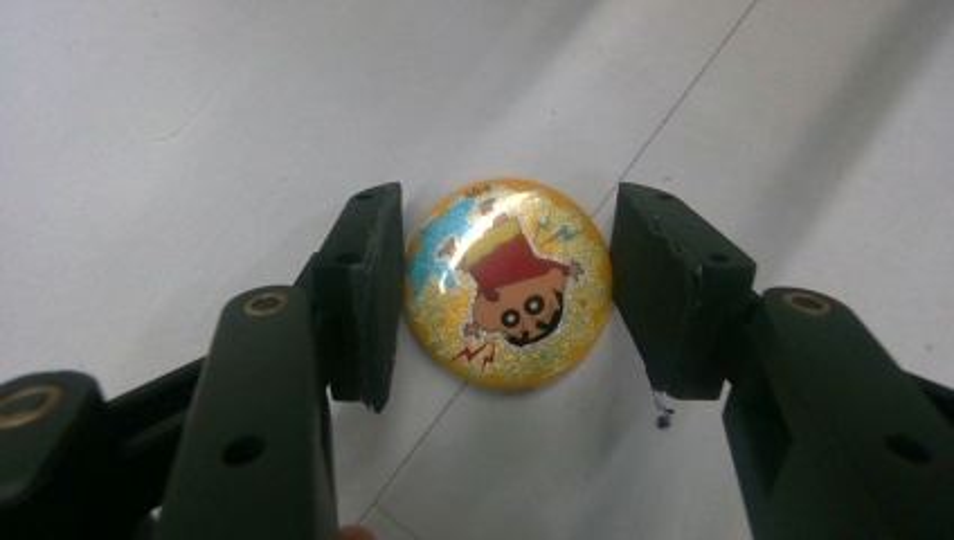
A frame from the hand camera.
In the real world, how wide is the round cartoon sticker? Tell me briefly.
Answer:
Best guess: 4.0 cm.
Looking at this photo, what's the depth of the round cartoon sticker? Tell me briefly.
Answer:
Maybe 9.2 cm.
